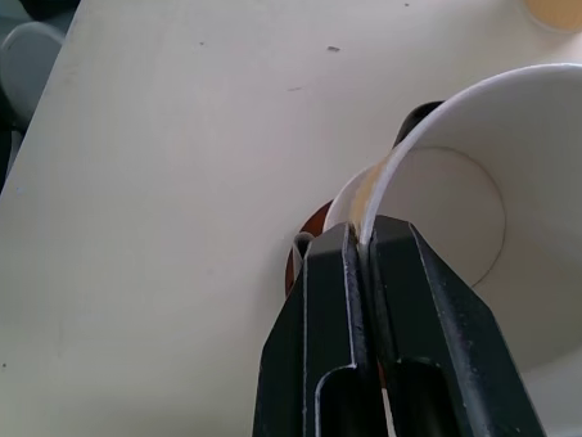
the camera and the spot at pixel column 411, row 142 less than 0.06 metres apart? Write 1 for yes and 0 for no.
0

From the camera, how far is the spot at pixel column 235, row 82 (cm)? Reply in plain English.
The spot at pixel column 235, row 82 sits 28.5 centimetres from the camera.

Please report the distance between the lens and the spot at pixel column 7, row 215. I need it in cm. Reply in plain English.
The depth of the spot at pixel column 7, row 215 is 25.7 centimetres.

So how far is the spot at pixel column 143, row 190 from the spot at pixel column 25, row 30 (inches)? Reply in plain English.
The spot at pixel column 25, row 30 lies at a distance from the spot at pixel column 143, row 190 of about 8.9 inches.

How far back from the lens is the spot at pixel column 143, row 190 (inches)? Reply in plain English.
The spot at pixel column 143, row 190 sits 10.4 inches from the camera.

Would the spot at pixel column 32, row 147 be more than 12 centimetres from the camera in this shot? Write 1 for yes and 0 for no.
1

